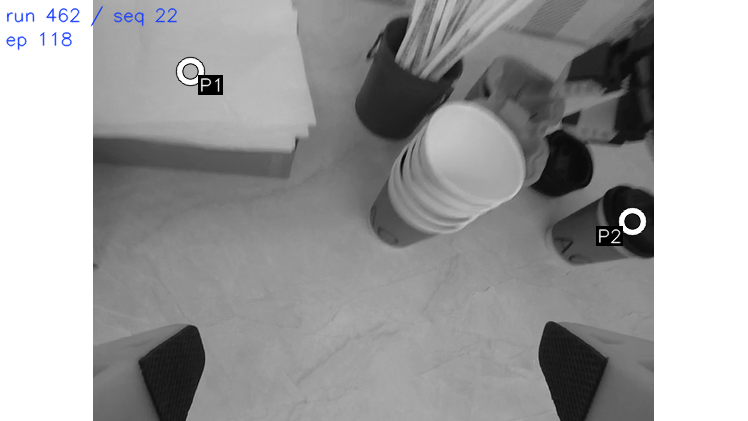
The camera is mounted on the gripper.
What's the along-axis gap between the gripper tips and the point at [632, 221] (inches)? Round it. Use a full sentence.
The remaining forward travel before the fingers are even with the point at [632, 221] is 10 in.

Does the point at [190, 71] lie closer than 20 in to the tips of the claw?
yep

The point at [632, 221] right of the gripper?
yep

